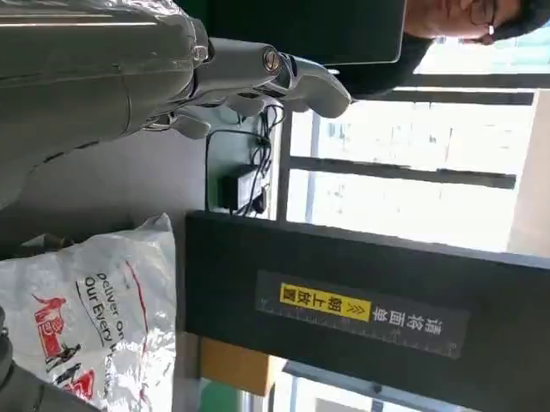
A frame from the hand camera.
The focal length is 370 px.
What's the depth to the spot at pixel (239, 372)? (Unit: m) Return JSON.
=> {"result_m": 0.47}
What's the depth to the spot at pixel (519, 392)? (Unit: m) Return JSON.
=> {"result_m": 0.30}
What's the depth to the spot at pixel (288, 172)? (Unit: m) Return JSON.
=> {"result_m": 2.23}
